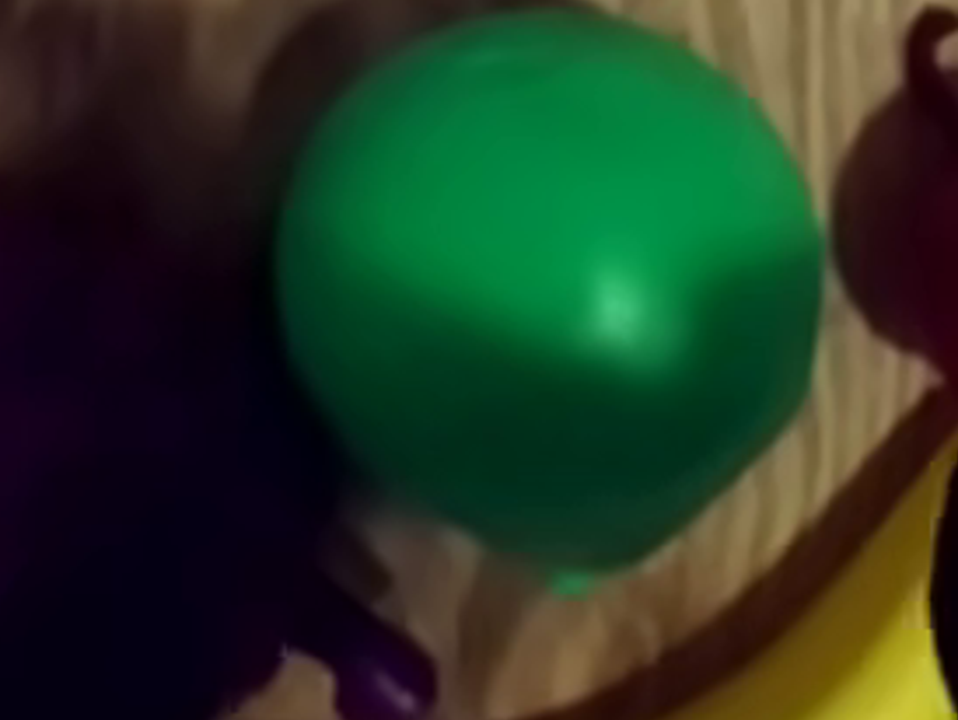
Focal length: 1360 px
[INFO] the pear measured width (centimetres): 7
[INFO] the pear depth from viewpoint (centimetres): 15
